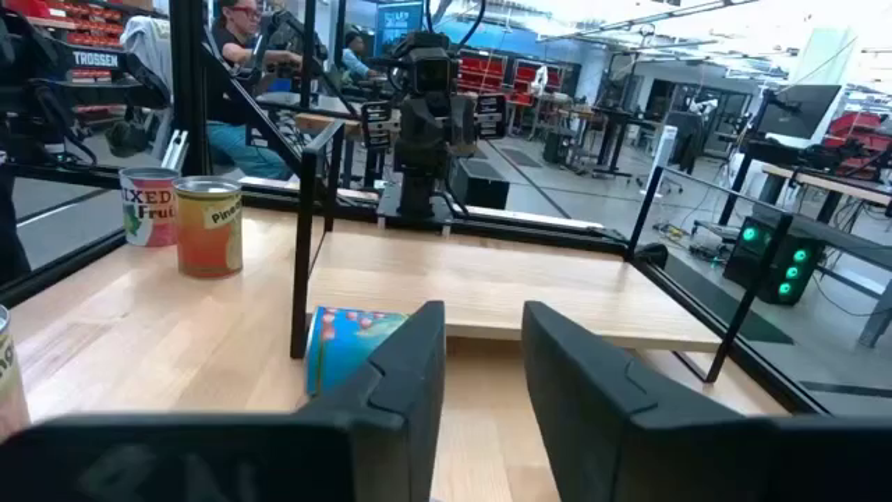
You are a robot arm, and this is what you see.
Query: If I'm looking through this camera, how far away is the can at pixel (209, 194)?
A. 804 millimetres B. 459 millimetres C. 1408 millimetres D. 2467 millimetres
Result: B. 459 millimetres
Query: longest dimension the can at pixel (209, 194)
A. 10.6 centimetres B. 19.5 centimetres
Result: A. 10.6 centimetres
